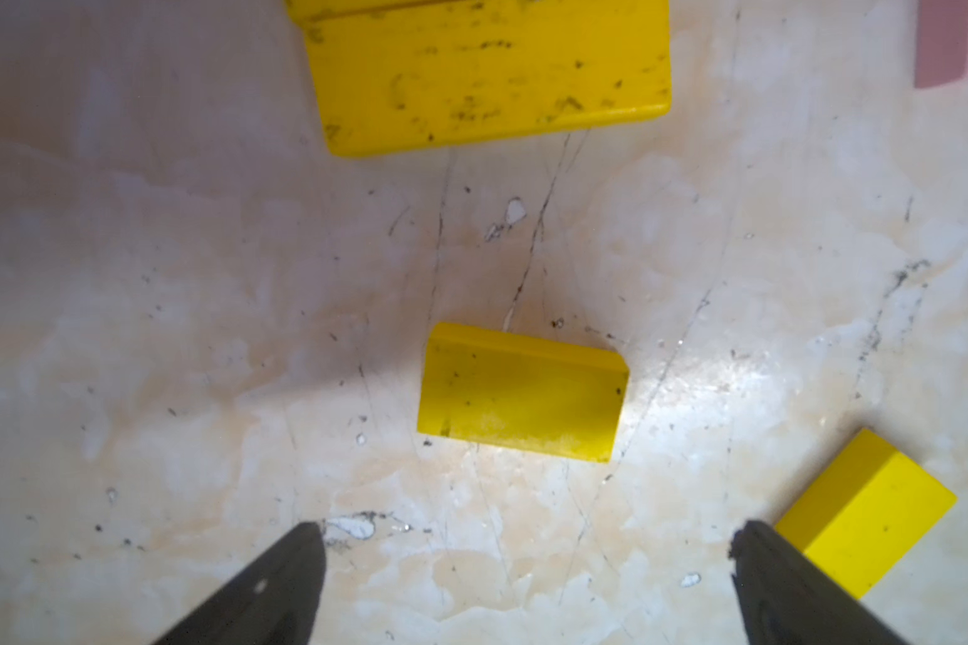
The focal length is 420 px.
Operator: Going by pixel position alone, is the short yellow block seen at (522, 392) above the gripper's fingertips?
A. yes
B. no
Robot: A
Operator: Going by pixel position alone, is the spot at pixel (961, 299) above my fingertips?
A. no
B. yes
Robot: B
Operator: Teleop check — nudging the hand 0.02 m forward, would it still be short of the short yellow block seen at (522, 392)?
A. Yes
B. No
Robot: A
